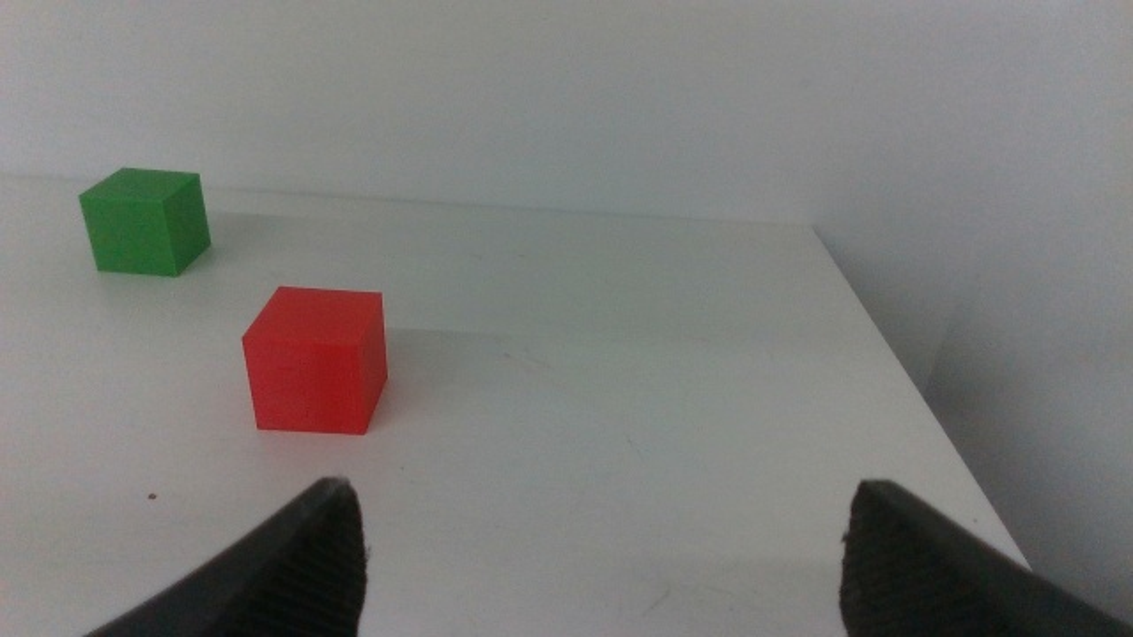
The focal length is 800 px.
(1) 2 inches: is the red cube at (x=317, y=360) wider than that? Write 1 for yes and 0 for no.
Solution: 1
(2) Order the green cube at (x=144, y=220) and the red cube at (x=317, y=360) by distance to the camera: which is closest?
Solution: red cube
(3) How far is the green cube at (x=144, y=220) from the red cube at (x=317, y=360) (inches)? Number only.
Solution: 8.3
